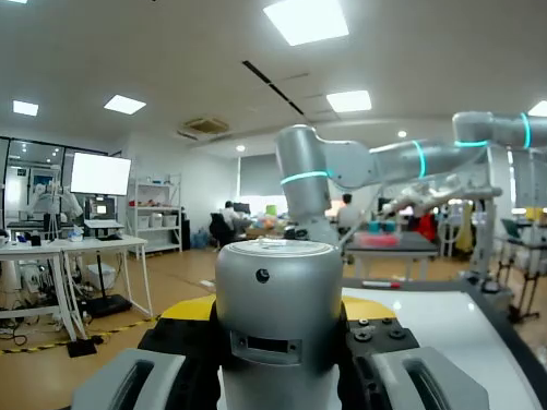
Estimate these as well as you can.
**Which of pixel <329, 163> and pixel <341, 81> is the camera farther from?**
pixel <341, 81>

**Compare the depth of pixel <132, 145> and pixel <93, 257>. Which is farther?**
pixel <132, 145>

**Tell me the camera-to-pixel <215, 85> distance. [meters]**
2.74

